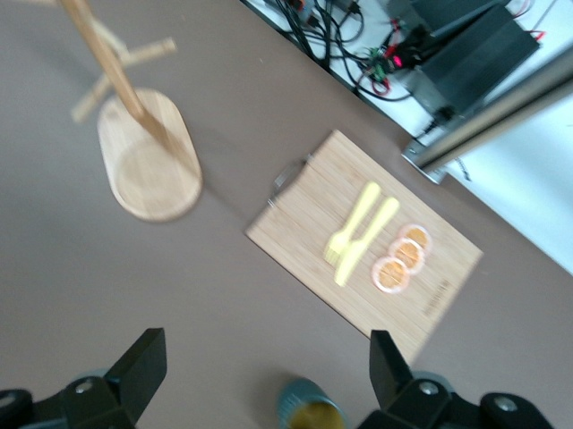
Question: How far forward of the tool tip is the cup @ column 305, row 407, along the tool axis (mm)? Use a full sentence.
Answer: The along-axis distance from the fingertips to the cup @ column 305, row 407 works out to 257 mm.

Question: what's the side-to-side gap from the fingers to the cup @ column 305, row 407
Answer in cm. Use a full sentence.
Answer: Laterally, the cup @ column 305, row 407 lies away from the gripper tips by 3.1 cm to the right.

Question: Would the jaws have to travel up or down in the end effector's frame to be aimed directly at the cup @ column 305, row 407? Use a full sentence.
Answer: In the gripper frame, the vertical direction toward the cup @ column 305, row 407 is down.

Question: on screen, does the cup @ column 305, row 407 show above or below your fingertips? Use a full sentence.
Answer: The cup @ column 305, row 407 appears below the fingertips in the image.

